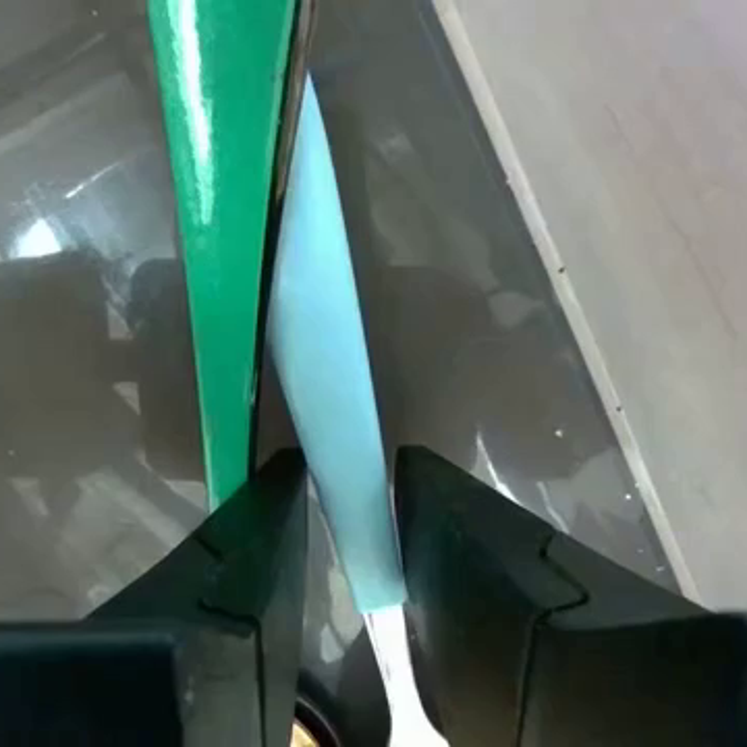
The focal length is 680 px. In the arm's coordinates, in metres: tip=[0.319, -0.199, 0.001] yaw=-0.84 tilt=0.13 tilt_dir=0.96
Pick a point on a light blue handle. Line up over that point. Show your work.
Light blue handle: pixel (320, 395)
Where the gripper would land: (366, 486)
Offset right in the picture: about -0.008 m
Offset up in the picture: about 0.019 m
Picture right, in the arm's axes = (cos(yaw), sin(yaw)) = (cos(-0.84), sin(-0.84)) = (0.667, -0.745)
Picture up, in the arm's axes = (-sin(yaw), cos(yaw)) = (0.745, 0.667)
Move = offset right * picture right + offset up * picture up = -0.008 * (0.667, -0.745) + 0.019 * (0.745, 0.667) = (0.009, 0.019) m
New position = tip + move = (0.319, -0.199) + (0.009, 0.019) = (0.328, -0.180) m
Distance to move = sqrt(0.009^2 + 0.019^2) = 0.021 m
Already lined up (within 0.02 m)? 0.021 >= 0.02, so no
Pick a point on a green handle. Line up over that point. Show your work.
Green handle: pixel (216, 229)
Where the gripper would land: (366, 486)
Offset right in the picture: about -0.020 m
Offset up in the picture: about 0.041 m
Picture right, in the arm's axes = (cos(yaw), sin(yaw)) = (cos(-0.84), sin(-0.84)) = (0.667, -0.745)
Picture up, in the arm's axes = (-sin(yaw), cos(yaw)) = (0.745, 0.667)
Move = offset right * picture right + offset up * picture up = -0.020 * (0.667, -0.745) + 0.041 * (0.745, 0.667) = (0.017, 0.042) m
New position = tip + move = (0.319, -0.199) + (0.017, 0.042) = (0.336, -0.157) m
Distance to move = sqrt(0.017^2 + 0.042^2) = 0.045 m
Already lined up (within 0.02 m)? 0.045 >= 0.02, so no
